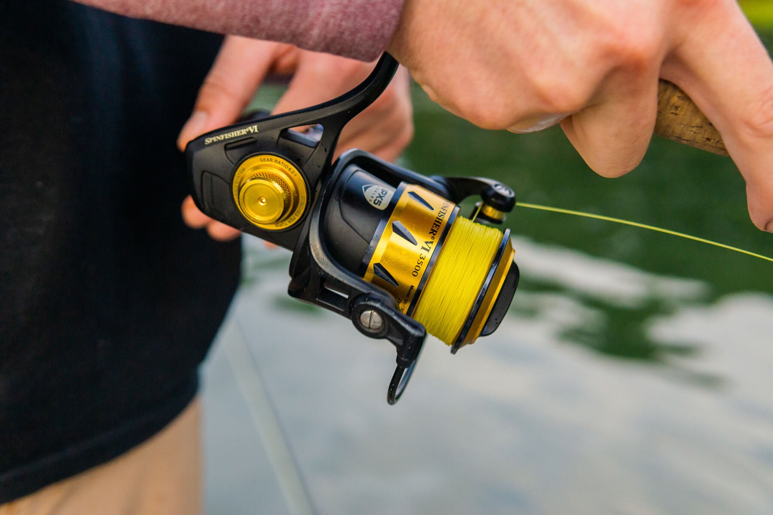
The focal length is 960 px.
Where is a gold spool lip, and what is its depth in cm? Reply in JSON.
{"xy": [486, 293], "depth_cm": 37.6}
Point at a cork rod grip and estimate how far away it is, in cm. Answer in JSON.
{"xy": [685, 120], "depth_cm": 33.7}
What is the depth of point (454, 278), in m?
0.376
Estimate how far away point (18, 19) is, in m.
0.392
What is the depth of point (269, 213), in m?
0.388
